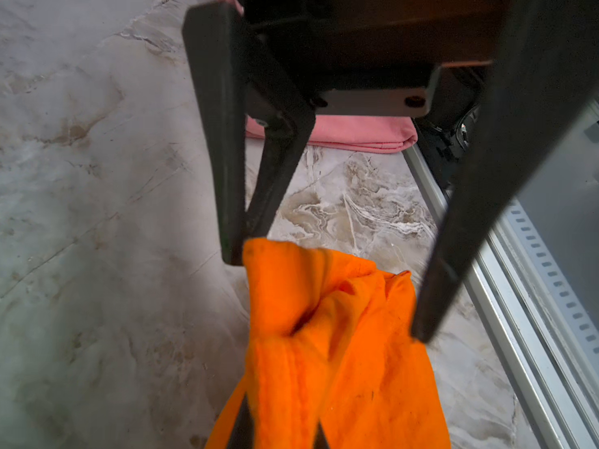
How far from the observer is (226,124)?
0.269 ft

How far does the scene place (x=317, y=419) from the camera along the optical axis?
70mm

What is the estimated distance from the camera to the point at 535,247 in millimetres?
338

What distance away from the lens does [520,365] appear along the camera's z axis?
25.4 centimetres

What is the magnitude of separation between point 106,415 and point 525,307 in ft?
1.212

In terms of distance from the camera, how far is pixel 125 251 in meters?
0.182

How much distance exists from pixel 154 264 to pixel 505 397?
29.8 centimetres

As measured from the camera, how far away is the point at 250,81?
8.7 cm

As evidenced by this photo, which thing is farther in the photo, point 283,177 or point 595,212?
point 595,212

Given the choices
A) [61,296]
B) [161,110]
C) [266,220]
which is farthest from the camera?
[161,110]

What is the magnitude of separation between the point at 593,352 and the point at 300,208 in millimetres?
329

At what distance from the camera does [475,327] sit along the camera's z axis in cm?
25.6

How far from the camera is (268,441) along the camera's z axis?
0.202ft

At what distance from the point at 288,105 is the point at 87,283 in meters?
0.163

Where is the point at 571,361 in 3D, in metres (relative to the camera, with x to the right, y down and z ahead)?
(0.262, 0.124, 0.276)

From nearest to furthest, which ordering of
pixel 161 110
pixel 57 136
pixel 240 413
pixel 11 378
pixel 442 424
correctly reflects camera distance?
pixel 240 413 → pixel 11 378 → pixel 442 424 → pixel 57 136 → pixel 161 110

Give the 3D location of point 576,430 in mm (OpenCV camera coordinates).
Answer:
(236, 165, 242)

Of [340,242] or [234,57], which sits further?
[340,242]

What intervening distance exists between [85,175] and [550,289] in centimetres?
45.9

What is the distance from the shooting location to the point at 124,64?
0.842ft

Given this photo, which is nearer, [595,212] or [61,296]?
[61,296]

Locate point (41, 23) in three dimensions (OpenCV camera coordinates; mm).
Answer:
(-241, -175, 246)

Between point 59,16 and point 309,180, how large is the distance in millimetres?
284
